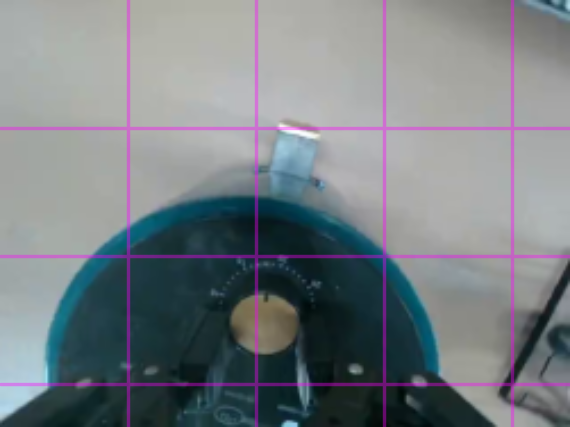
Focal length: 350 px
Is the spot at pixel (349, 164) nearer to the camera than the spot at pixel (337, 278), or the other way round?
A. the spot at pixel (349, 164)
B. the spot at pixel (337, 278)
B.
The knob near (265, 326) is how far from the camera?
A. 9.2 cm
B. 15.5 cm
B.
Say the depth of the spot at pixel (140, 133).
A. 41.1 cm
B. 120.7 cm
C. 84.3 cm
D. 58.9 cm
A.
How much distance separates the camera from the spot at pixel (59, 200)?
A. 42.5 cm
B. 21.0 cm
A.
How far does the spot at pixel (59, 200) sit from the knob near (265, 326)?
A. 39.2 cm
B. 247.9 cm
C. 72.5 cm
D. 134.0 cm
A.
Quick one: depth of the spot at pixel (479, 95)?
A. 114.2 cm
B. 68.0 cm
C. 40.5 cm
C.
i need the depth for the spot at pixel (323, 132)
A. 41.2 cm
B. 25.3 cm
A.
